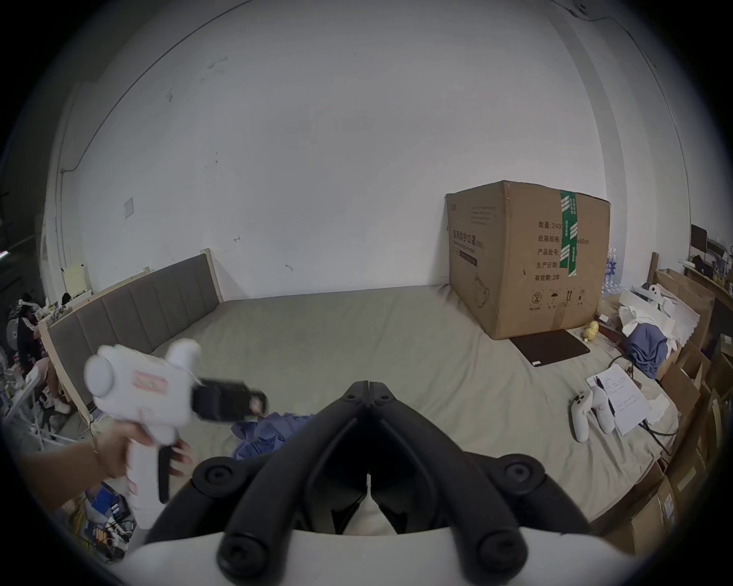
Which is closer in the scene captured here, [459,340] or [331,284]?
[459,340]

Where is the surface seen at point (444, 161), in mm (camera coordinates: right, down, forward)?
(410, -696, 961)

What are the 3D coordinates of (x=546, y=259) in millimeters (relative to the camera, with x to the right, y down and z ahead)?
(551, -106, 513)

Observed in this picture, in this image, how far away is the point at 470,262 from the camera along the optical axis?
81.5 centimetres

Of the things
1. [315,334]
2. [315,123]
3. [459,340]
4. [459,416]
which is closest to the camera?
[459,416]

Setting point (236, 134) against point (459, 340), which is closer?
point (459, 340)

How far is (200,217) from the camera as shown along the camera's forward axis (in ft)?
3.702

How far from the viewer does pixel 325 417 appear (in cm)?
7.6

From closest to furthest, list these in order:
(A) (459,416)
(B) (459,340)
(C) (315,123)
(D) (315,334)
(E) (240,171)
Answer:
(A) (459,416), (B) (459,340), (D) (315,334), (C) (315,123), (E) (240,171)

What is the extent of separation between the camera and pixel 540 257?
0.515 meters

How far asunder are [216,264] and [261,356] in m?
0.966

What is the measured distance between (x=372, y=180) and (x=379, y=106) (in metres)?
0.430

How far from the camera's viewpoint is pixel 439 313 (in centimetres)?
84.3

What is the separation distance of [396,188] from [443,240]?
1.239 feet

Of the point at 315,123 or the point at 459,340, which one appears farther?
the point at 315,123

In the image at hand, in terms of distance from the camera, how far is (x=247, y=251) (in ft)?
3.945

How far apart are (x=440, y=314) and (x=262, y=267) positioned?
1040mm

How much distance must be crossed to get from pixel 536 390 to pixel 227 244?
5.329ft

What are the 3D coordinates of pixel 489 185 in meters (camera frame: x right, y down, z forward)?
(0.377, -0.330, 0.543)

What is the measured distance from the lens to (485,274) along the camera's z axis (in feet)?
2.232

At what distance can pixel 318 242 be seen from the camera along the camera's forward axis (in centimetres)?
116.5

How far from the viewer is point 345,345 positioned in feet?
2.283

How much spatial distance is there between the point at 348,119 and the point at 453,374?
123.6cm
